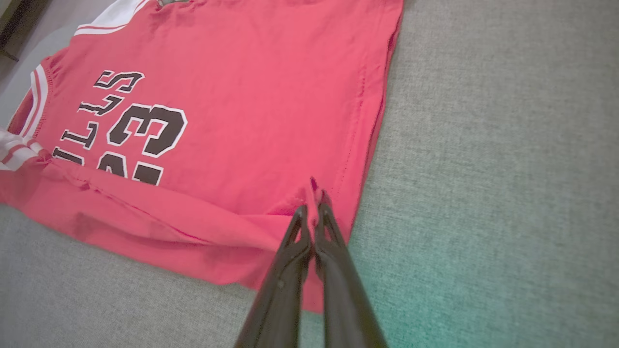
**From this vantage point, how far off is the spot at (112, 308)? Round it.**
Approximately 6 in

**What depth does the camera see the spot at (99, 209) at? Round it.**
Approximately 7 in

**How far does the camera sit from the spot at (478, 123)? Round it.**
Approximately 5 in

